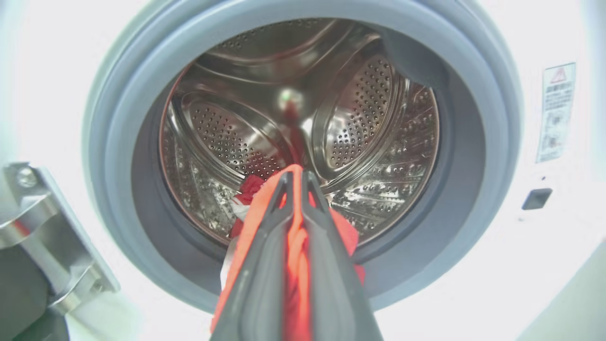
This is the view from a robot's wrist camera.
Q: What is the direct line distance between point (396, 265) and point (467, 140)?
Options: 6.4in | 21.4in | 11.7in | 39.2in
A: 6.4in
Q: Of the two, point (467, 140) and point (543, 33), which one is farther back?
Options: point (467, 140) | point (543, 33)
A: point (467, 140)
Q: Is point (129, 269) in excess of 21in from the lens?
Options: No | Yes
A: No
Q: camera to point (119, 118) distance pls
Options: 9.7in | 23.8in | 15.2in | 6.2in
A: 6.2in
